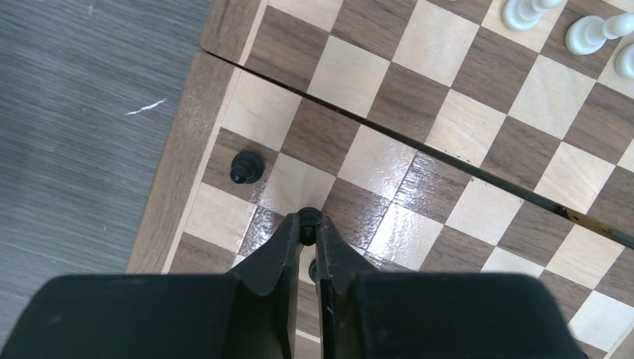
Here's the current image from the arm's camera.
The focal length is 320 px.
[INFO] depth to the spot at pixel (122, 173): 19.0 centimeters.
[INFO] direct distance the spot at pixel (315, 78)–the spot at pixel (345, 195): 5.8 centimeters.
[INFO] nearer the camera, the spot at pixel (256, 260) or the spot at pixel (401, 253): The spot at pixel (256, 260).
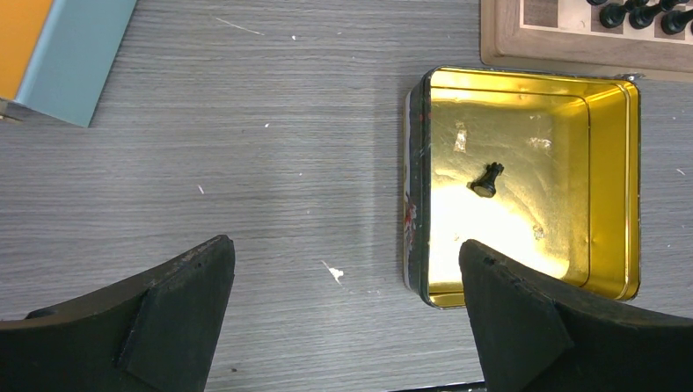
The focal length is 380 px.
[INFO] depth to the spot at pixel (33, 146): 27.1 centimeters.
[INFO] direct distance the spot at pixel (188, 287)–the spot at pixel (141, 79): 23.4 centimeters.
[INFO] nearer the camera, the spot at pixel (449, 277) or the spot at pixel (514, 376): The spot at pixel (514, 376).
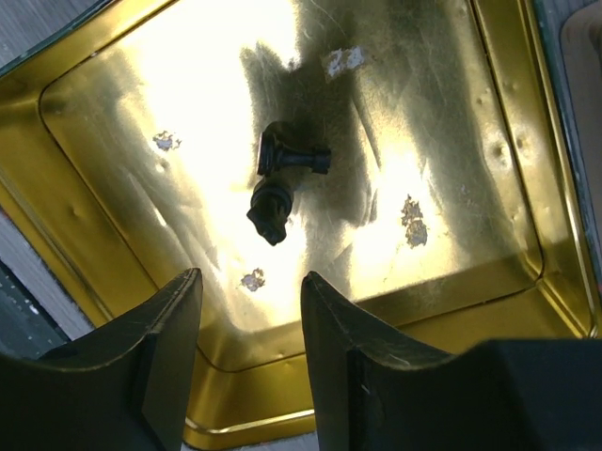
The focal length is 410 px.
[INFO] depth to the spot at pixel (301, 233): 18.4 centimeters.
[INFO] direct distance the spot at pixel (237, 214)–the spot at pixel (349, 51): 8.1 centimeters.
[INFO] nearer the camera, the spot at pixel (237, 214) or the spot at pixel (477, 23): The spot at pixel (477, 23).
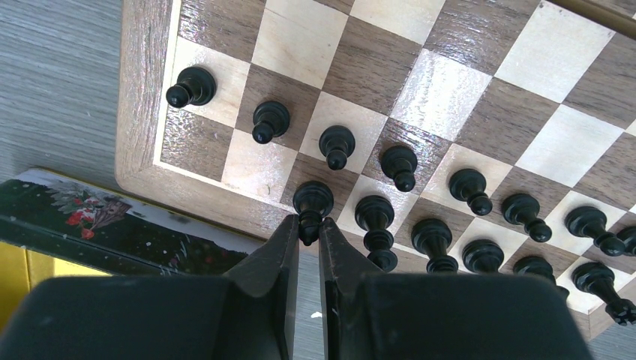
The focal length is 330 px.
[INFO] depth to the spot at pixel (37, 223): 15.8 centimeters.
[INFO] direct distance the spot at pixel (104, 151)–the spot at pixel (316, 231): 13.7 centimeters.
[INFO] nearer the camera, the spot at pixel (430, 331) or the spot at pixel (104, 151): The spot at pixel (430, 331).
